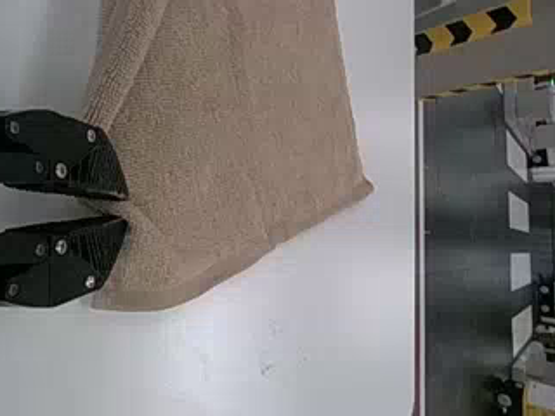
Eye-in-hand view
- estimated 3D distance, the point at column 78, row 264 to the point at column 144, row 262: 7 cm
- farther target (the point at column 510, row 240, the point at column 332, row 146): the point at column 510, row 240
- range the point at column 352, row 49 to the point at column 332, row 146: 13 cm
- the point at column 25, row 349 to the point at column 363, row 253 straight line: 34 cm
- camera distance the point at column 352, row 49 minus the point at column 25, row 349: 26 cm
